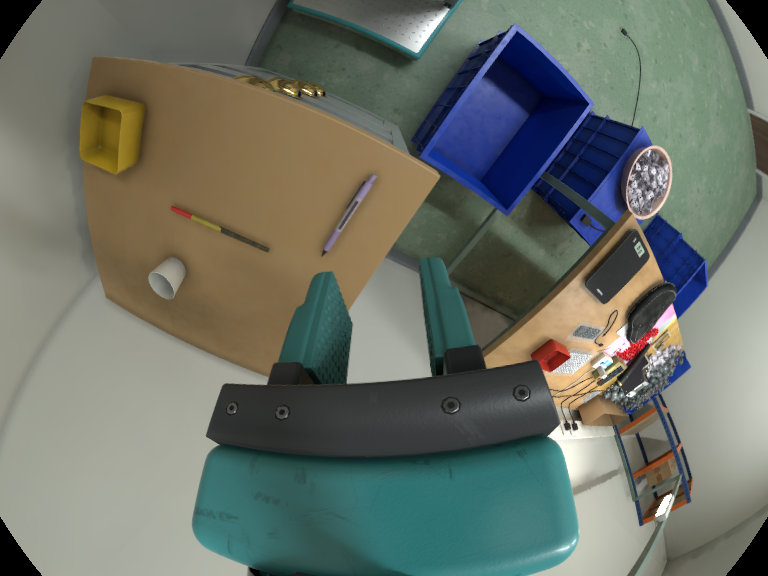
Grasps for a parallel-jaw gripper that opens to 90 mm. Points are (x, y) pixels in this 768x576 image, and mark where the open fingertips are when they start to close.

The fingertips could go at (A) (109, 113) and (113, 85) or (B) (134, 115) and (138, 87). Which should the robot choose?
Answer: A

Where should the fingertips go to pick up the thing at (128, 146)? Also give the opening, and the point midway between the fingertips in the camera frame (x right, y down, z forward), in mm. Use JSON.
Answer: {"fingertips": [[114, 115], [119, 85]], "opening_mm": 48, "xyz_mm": [-384, -269, 176]}

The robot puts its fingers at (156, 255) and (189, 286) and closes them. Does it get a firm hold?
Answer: Yes

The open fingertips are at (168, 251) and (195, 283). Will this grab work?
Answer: No

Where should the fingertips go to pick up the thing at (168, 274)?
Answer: [[158, 256], [189, 281]]

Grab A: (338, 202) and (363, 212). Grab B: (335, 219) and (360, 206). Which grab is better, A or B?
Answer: A

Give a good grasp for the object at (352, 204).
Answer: [[335, 204], [358, 221]]

